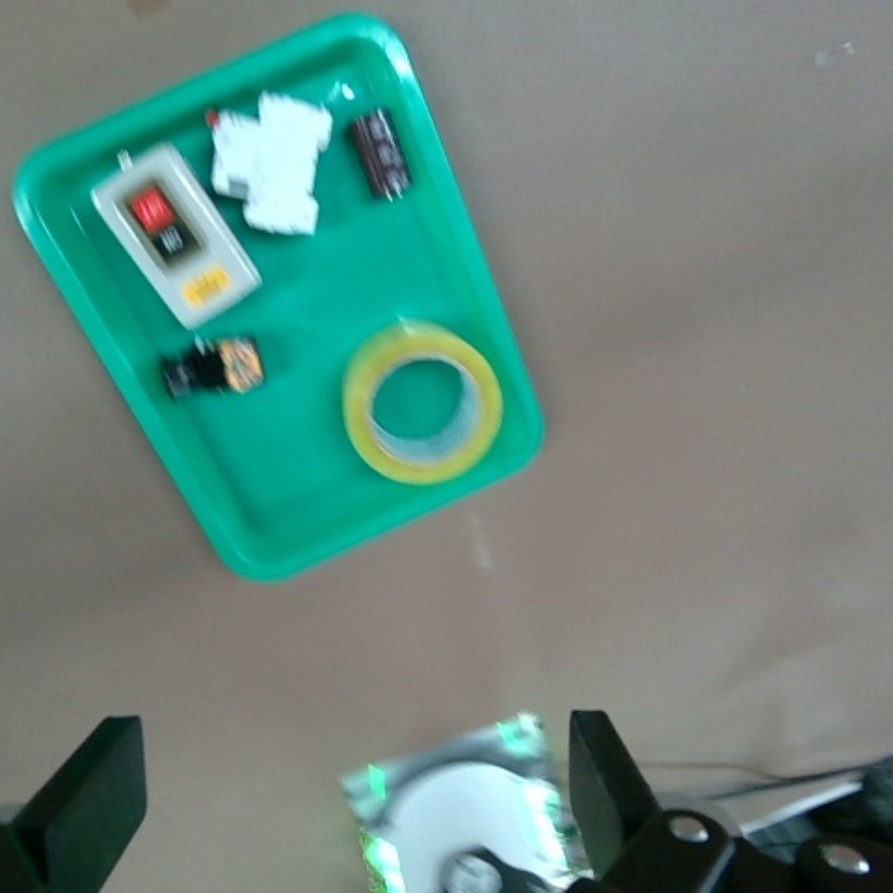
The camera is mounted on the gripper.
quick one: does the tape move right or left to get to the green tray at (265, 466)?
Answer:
Left
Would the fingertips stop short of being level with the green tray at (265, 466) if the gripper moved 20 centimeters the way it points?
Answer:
Yes
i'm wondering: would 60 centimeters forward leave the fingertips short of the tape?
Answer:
No
